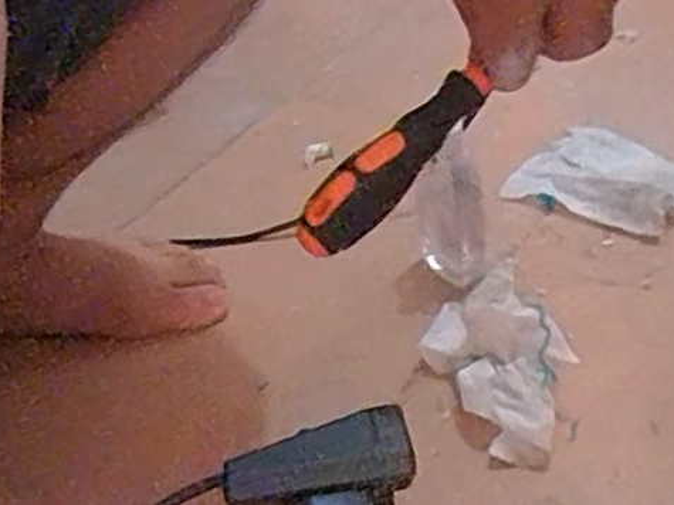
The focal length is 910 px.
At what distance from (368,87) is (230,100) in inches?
5.30

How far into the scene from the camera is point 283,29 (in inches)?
37.09

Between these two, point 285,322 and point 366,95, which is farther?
point 366,95

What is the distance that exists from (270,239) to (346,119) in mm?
214

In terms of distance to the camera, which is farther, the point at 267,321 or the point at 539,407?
the point at 267,321

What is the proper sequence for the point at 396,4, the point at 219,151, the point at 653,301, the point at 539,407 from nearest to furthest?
the point at 539,407 < the point at 653,301 < the point at 219,151 < the point at 396,4

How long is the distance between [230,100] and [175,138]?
0.08 meters

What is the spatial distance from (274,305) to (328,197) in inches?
11.45

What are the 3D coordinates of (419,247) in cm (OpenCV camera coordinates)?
(5.9, -0.4, 64.7)

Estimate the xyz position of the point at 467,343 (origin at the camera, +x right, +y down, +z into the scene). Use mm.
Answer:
(79, 56, 550)

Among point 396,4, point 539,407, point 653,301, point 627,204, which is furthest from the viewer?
point 396,4

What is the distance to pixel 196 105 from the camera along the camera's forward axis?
0.84 meters

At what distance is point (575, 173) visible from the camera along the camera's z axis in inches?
27.58

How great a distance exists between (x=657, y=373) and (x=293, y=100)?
457 mm

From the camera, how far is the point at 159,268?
652 millimetres

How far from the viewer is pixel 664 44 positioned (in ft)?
2.86

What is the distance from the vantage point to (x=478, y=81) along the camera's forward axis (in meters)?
0.35

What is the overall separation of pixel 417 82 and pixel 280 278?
33.1cm

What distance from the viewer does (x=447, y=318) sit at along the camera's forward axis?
0.57 meters

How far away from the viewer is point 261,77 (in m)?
0.88

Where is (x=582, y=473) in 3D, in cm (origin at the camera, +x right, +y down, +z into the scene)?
(13.4, 12.0, 49.3)

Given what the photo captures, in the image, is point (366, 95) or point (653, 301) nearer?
point (653, 301)

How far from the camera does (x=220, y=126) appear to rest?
82.9cm
